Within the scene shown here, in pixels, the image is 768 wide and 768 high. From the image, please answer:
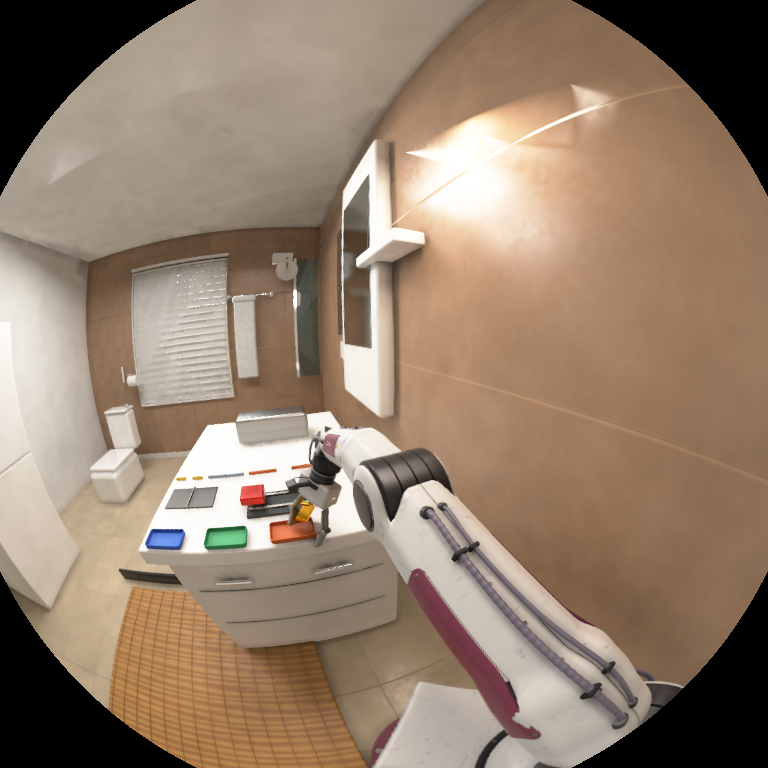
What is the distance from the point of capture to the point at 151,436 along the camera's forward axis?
7.217 feet

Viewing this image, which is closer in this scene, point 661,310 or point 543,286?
point 661,310

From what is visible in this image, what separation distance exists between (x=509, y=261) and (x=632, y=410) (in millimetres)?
394

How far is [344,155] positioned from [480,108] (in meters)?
1.306

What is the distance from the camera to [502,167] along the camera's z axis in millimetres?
410

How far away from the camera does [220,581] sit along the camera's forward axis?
1.688 ft

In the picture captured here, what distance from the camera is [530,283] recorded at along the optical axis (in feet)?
1.448

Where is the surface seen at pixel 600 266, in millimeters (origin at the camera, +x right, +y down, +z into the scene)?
(363, -197, 291)

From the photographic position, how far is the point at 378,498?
9.01 inches

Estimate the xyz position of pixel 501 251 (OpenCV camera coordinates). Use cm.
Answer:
(26.9, -30.3, 49.3)

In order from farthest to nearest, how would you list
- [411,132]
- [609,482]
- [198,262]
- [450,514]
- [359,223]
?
[198,262] > [359,223] > [411,132] > [609,482] > [450,514]

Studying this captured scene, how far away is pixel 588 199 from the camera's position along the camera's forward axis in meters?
0.266

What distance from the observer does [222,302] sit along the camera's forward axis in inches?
91.28

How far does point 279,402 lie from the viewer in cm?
281.8

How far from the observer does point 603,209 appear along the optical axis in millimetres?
248

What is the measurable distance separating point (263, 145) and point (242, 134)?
18.3cm

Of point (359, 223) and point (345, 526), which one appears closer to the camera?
point (345, 526)

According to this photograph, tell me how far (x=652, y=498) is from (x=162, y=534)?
3.806 feet

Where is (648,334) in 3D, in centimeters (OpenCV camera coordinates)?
(39.9, -7.5, 23.5)

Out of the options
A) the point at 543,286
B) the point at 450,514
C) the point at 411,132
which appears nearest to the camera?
the point at 450,514

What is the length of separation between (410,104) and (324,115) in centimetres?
54.7

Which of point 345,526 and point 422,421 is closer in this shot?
point 345,526

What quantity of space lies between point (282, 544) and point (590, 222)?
991 millimetres
